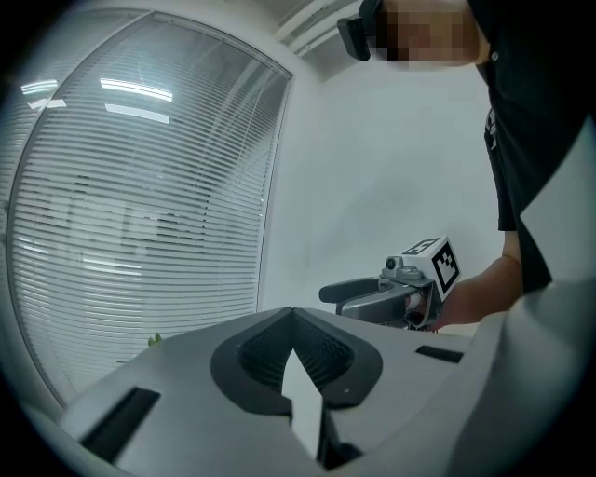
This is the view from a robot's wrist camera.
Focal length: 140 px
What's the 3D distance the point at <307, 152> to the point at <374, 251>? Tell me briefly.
I'd say 57.1 cm.

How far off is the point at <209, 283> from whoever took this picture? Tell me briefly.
Around 48.1 cm.

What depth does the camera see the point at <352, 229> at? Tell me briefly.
I'd estimate 51.2 cm.

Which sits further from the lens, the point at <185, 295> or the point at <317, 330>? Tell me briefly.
the point at <185, 295>

